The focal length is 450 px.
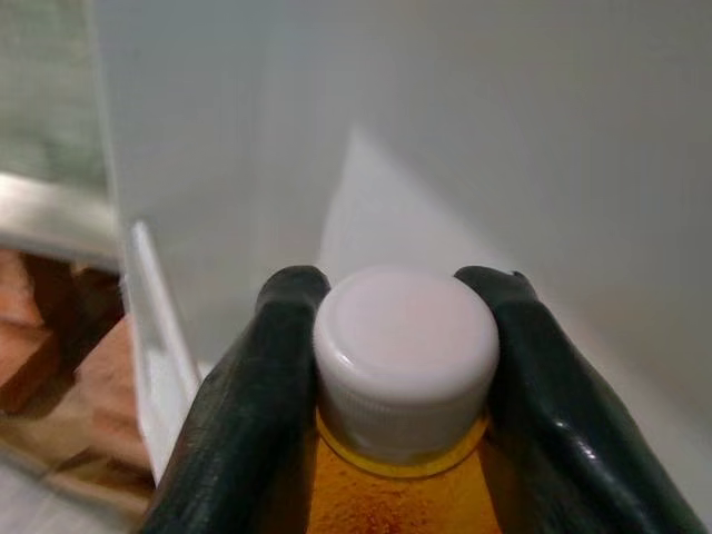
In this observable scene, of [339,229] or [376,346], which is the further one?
[339,229]

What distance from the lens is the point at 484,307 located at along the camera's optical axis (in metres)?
0.070

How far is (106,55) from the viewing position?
196 millimetres

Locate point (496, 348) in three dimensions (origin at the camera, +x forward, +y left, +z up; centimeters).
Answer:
(6.5, -2.1, -1.3)

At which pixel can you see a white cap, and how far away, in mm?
(404, 349), 62 mm

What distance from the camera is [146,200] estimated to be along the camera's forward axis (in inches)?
9.25

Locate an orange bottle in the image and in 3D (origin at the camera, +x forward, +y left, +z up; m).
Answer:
[399,490], at (0.069, -0.007, -0.035)

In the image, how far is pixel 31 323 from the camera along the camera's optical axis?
572 millimetres

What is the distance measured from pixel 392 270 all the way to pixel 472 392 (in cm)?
2.4

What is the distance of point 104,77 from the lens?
0.658 ft

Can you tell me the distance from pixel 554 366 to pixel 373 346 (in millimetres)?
25

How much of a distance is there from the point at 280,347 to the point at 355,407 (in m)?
0.013

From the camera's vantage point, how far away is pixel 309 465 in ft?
0.213

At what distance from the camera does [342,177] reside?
0.719 ft

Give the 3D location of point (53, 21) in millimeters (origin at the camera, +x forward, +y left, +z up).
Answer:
(415, 273, 220)

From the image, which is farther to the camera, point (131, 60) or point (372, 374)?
point (131, 60)

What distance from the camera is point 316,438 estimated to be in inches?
2.62
